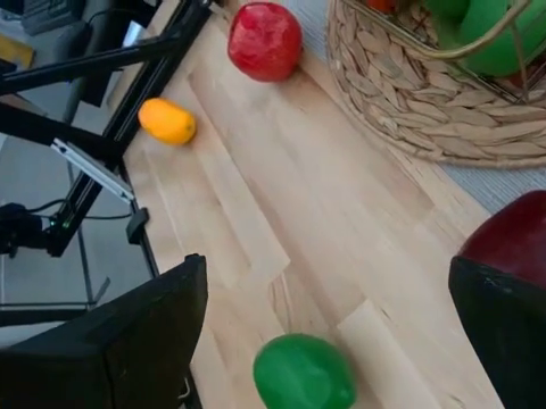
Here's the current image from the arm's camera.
the spot at pixel x=216, y=105 range from camera - 51.6 centimeters
sensor-to-spot at pixel x=438, y=82 distance - 28.7 centimeters
deeper object, the spot at pixel x=207, y=134 vs the spot at pixel x=0, y=274 - The spot at pixel x=0, y=274
3D dist the spot at pixel x=207, y=134 to the spot at pixel x=116, y=140 - 24.8 centimeters
lens-to-spot at pixel x=116, y=140 distance - 67.8 centimeters
the spot at pixel x=484, y=317/the spot at pixel x=201, y=185 closer to camera - The spot at pixel x=484, y=317
est. distance the spot at pixel x=0, y=274 to the spot at pixel x=201, y=185 - 476.2 centimeters
